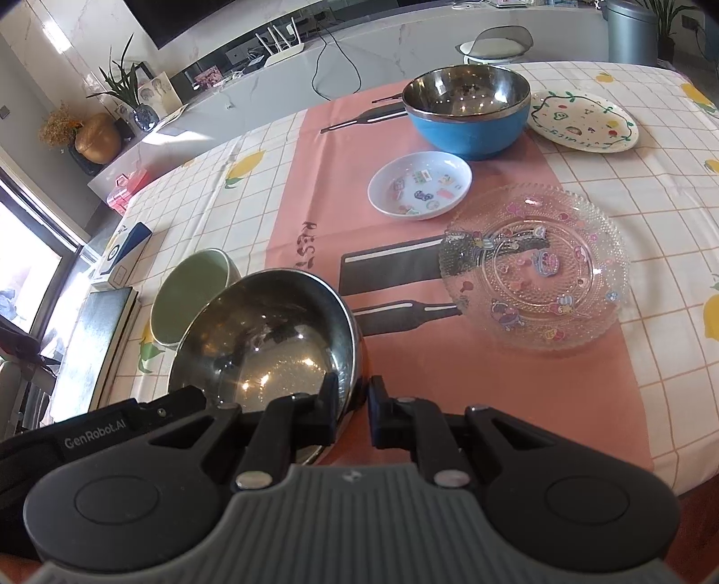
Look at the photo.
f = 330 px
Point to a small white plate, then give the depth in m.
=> <421, 185>, 0.298 m
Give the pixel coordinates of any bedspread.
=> not in this picture
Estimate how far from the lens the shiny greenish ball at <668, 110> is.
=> no shiny greenish ball in view
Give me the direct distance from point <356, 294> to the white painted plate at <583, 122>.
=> 0.319 m
